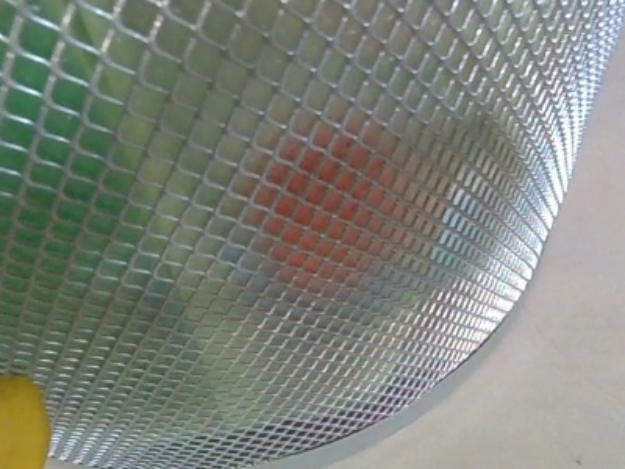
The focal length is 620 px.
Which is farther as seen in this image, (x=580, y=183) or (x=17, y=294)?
(x=580, y=183)

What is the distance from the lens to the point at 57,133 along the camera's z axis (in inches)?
2.64

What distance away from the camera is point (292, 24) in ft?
0.219

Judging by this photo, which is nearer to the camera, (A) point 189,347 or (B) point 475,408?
(A) point 189,347

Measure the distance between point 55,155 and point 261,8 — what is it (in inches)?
1.11

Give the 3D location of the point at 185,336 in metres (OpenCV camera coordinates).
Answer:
(-0.020, 0.016, 0.099)

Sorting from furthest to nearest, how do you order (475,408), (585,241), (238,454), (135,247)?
(585,241)
(475,408)
(238,454)
(135,247)

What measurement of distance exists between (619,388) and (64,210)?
0.470 feet

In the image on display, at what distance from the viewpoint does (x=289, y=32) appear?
0.221ft

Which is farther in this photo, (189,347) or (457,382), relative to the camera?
(457,382)

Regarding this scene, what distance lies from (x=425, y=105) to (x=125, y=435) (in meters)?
0.088

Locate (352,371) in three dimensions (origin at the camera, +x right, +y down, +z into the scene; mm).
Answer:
(8, 27, 125)

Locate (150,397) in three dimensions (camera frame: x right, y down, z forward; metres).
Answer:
(-0.028, 0.029, 0.113)

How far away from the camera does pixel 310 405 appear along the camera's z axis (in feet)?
0.424

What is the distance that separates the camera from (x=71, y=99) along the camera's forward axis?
0.211 feet

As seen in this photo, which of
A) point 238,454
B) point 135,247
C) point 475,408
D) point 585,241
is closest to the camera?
point 135,247

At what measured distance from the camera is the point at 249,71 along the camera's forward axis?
69 mm

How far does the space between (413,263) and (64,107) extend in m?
0.065

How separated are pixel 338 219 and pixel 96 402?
56 millimetres

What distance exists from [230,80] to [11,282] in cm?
4.1

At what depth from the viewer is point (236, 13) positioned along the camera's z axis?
0.208 feet

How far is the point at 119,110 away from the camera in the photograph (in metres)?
0.067

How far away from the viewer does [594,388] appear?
6.25 inches
